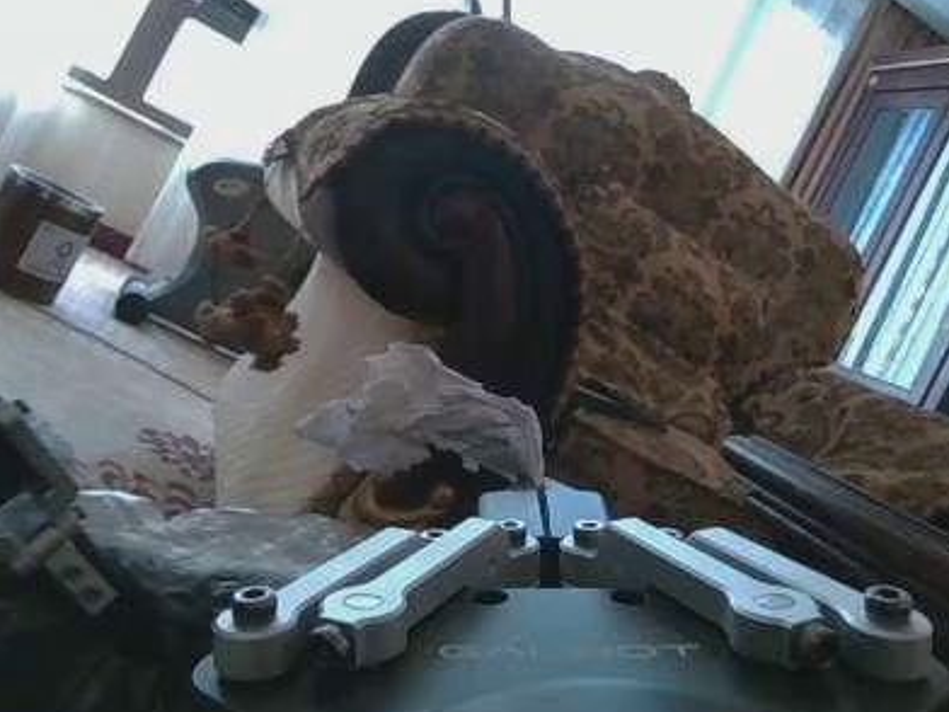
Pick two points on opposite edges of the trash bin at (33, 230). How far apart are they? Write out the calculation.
True span ≈ 26.3 cm
Opposite edges: (3, 289), (58, 186)
Span in pixels = √((58 − 3)² + (289 − 186)²) = 117 px
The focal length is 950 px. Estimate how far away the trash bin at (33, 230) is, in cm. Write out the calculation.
Depth = focal length × true span / span in pixels = 950 × 26.3 / 117 = 213.5 cm
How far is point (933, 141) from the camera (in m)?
3.295
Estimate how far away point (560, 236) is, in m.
0.963
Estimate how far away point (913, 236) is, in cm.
319.7
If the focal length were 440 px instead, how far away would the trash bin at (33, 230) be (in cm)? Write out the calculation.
Depth = focal length × true span / span in pixels = 440 × 26.3 / 117 = 98.9 cm
